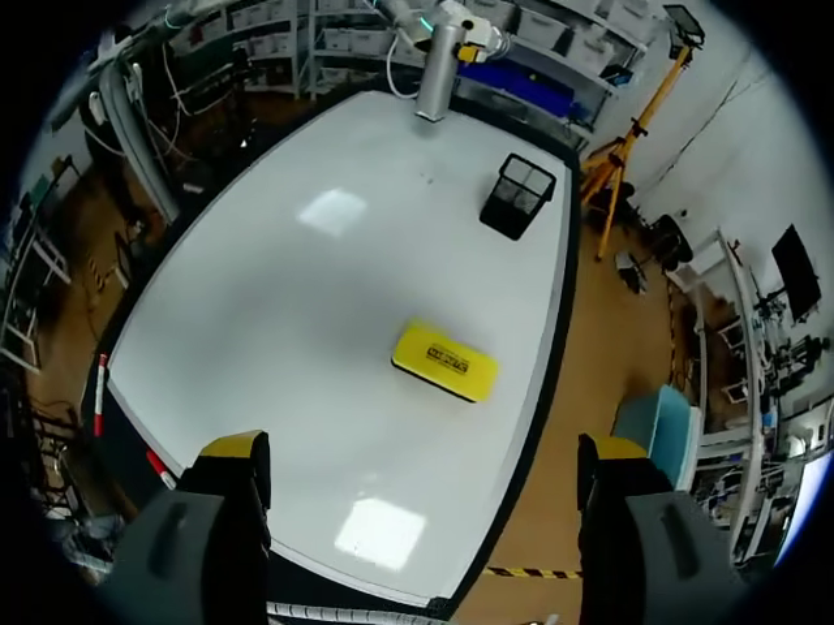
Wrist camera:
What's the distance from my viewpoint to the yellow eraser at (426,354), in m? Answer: 0.283
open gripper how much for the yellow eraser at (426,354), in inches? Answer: 1.9
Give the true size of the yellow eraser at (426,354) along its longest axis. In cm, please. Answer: 11.1
